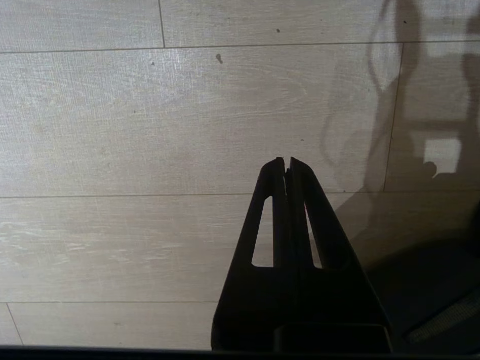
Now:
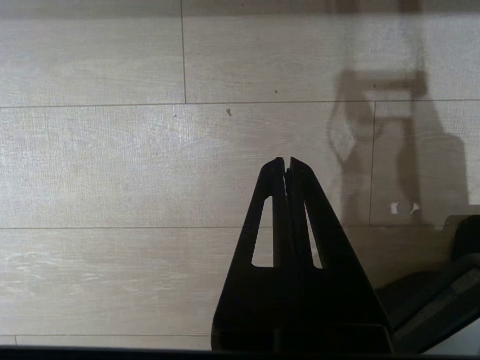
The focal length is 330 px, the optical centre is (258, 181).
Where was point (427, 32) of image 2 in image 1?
out of view
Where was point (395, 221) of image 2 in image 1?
[412, 187]
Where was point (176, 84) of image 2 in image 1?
[151, 22]
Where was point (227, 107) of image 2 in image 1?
[217, 52]
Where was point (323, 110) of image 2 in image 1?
[337, 54]
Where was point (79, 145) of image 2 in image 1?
[39, 101]
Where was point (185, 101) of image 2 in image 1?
[163, 45]
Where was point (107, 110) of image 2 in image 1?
[66, 57]
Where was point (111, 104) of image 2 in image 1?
[70, 49]
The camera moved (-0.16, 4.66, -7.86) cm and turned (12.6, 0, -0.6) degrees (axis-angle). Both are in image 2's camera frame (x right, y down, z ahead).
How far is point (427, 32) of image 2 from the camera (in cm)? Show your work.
In image 1: out of view, so can't triangulate
Depth ≈ 47.5 cm
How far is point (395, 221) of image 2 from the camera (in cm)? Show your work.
In image 1: (412, 187)
Lens distortion: small
Without the rotation = (412, 187) rotated by (-12.6, 0, 0.6) degrees = (416, 263)
Shift in y = 263 − 221 = 42 px
Pixels from centre = 263 − 181 = 82 px
Depth = (focal length × move down − pixels from centre × move ahead) / shift = (330 × 4.66 − 82 × (-7.86)) / 42 = (1537.8 − (-644.52)) / 42 = 2182.32 / 42 = 52.0 cm
